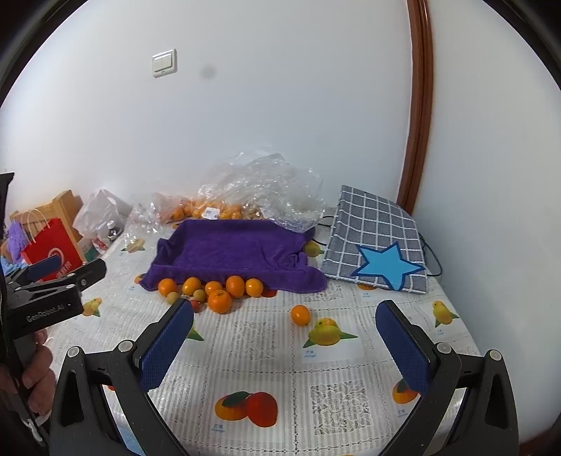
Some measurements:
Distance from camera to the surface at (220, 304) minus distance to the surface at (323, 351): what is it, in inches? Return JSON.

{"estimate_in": 2.0}

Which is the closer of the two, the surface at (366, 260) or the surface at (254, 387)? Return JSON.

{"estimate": "surface at (254, 387)"}

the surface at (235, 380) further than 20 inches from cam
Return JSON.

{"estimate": false}

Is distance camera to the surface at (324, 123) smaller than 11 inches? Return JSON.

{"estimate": false}

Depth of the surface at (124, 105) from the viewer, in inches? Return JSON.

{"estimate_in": 19.6}

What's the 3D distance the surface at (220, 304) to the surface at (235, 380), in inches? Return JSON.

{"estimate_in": 5.2}

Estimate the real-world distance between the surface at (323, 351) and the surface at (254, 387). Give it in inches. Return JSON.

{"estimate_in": 4.5}

